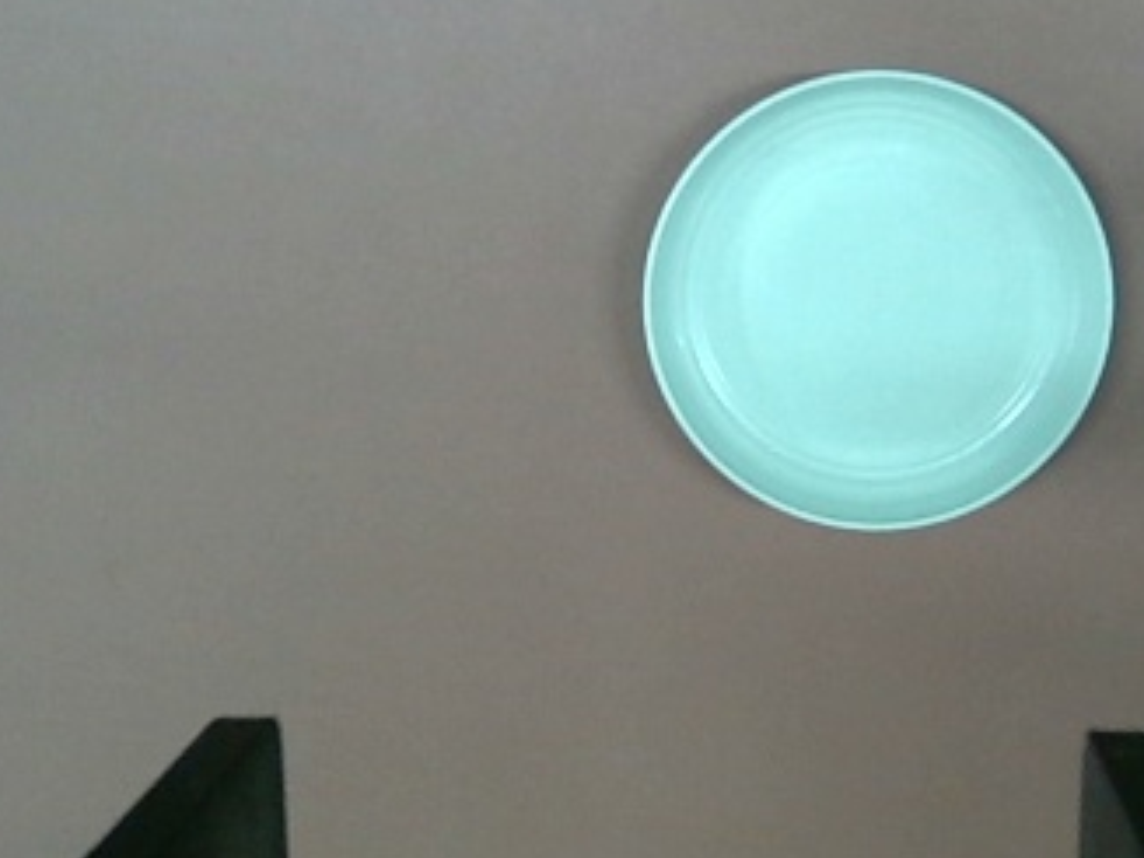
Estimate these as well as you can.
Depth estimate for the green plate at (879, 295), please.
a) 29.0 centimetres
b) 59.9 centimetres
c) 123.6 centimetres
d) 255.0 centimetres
b) 59.9 centimetres
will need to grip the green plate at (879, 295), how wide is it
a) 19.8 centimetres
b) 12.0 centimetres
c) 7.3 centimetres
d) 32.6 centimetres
a) 19.8 centimetres
